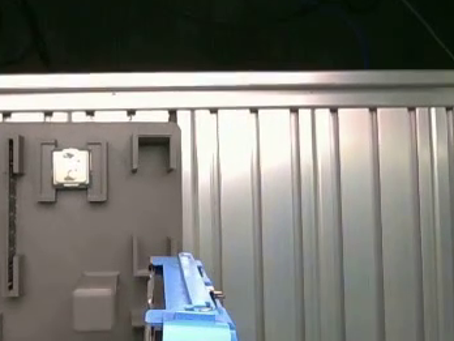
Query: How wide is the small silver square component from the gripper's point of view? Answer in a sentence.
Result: The small silver square component has a width of 3.3 centimetres.
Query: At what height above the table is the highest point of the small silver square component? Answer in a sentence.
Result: Measured up from the table, the highest point of the small silver square component is at 2.2 centimetres.
